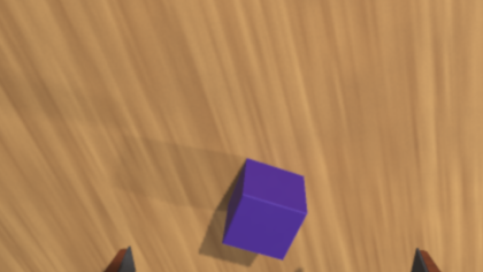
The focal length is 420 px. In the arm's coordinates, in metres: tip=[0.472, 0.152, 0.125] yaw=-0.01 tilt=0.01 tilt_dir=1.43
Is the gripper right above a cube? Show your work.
Cube: at (265, 210)
Going straight down, the gripper lands at: (274, 204)
Gap right in the picture ≈ -0.004 m
Gap up in the picture ≈ -0.002 m
Picture right, in the arm's axes = (cos(yaw), sin(yaw)) = (cos(-0.01), sin(-0.01)) = (1.000, -0.010)
Picture up, in the arm's axes = (-sin(yaw), cos(yaw)) = (0.010, 1.000)
Move = gap right · picture right + gap up · picture up = -0.004 · (1.000, -0.010) + (-0.002) · (0.010, 1.000) = (-0.004, -0.002) m
New position = tip + move = (0.472, 0.152) + (-0.004, -0.002) = (0.468, 0.150) m
Length of the move = √((-0.004)² + (-0.002)²) = 0.004 m
Lined up (within 0.02 m)? 0.004 < 0.02, so yes
